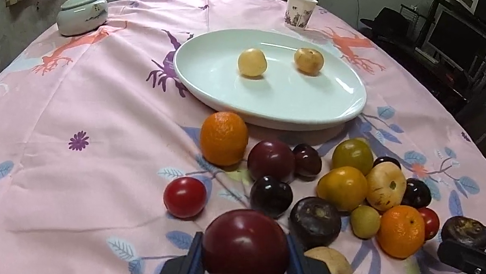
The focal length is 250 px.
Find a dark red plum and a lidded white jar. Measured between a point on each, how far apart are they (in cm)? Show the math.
Dark red plum: at (245, 250), depth ≈ 9.9 cm
Lidded white jar: at (82, 14), depth ≈ 38.6 cm
Gap in the image plane ≈ 53.6 cm
Depth gap = 38.6 − 9.9 = 28.7 cm
Total distance = √(gap in the image plane² + depth gap²) = √(53.6² + 28.7²) = 60.8 cm
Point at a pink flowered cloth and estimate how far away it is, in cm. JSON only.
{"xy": [62, 160], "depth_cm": 19.9}
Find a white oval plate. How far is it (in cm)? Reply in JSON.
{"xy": [326, 108], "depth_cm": 29.3}
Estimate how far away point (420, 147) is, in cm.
28.2
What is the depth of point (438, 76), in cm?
76.3
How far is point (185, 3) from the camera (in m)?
0.55
